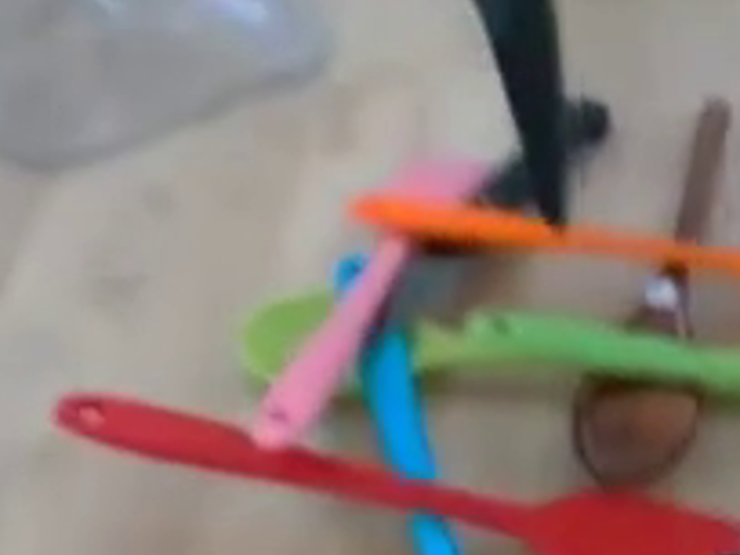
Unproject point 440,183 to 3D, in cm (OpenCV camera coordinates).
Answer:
(3.0, -3.7, 47.7)

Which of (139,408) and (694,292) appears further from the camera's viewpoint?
(694,292)

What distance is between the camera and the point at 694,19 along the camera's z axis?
0.568 metres

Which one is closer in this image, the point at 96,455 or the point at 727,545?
the point at 727,545

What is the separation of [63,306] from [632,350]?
0.207 meters

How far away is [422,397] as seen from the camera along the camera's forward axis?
1.332ft

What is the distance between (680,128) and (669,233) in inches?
2.76

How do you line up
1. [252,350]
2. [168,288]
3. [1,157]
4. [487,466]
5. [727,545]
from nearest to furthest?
[727,545], [487,466], [252,350], [168,288], [1,157]

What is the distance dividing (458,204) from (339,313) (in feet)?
0.303

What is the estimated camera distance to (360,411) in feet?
1.323

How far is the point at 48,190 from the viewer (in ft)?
1.652

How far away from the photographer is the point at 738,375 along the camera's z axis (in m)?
0.373

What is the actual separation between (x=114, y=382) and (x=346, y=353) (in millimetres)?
96

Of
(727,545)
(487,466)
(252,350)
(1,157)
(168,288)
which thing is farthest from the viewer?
(1,157)

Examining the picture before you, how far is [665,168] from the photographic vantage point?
488 millimetres

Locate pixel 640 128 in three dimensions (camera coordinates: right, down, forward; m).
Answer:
(0.117, -0.065, 0.508)

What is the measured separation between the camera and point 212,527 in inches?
14.82

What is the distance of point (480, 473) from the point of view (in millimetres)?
380

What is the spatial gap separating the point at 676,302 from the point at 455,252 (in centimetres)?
8.2

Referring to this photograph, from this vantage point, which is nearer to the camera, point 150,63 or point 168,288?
point 168,288

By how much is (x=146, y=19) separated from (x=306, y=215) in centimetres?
15.8

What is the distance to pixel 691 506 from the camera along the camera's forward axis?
0.361m

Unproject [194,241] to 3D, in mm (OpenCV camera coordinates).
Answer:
(-63, -13, 475)
